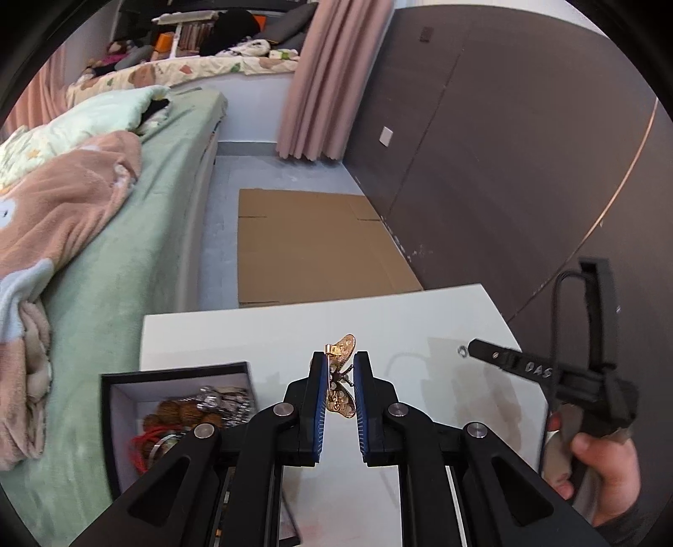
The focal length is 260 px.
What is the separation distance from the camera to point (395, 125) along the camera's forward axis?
1.026m

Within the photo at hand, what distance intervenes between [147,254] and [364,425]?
12.41 inches

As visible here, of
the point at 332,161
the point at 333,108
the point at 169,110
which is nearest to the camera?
the point at 169,110

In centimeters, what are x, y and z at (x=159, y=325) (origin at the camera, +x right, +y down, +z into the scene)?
(-16.3, 3.0, 19.4)

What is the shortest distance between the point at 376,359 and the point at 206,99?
45.75 inches

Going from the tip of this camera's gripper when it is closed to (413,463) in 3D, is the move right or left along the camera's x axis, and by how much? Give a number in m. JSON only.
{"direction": "right", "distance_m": 0.019}

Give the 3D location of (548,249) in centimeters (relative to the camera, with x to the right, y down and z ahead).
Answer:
(54.1, -11.2, 50.0)

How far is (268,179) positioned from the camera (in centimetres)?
124.6

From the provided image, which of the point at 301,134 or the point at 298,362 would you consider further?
the point at 301,134

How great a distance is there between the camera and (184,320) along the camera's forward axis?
0.678ft

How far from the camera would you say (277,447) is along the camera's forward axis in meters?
0.062

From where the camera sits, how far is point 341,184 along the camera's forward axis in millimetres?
1384

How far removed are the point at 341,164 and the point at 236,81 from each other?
0.891m

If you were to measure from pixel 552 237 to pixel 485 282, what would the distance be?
26.9 centimetres

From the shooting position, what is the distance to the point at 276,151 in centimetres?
142.0

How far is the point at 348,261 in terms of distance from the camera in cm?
98.2

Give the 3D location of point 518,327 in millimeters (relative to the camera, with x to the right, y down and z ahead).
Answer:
(510, 100, 602)

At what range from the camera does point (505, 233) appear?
62.5 centimetres

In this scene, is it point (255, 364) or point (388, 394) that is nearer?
point (388, 394)

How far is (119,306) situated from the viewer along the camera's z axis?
0.632 ft

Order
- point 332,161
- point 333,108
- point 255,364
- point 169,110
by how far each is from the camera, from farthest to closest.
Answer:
point 332,161 > point 333,108 > point 169,110 > point 255,364

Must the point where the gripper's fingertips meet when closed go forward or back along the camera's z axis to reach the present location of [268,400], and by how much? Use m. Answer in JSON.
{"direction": "forward", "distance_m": 0.057}

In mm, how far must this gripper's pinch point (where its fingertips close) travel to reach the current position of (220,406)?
95

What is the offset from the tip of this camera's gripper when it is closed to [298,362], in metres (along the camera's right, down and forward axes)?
(-0.034, 0.026, 0.086)

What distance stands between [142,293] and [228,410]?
171mm

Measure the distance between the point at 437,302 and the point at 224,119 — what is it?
1530mm

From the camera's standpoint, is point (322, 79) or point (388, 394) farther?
point (322, 79)
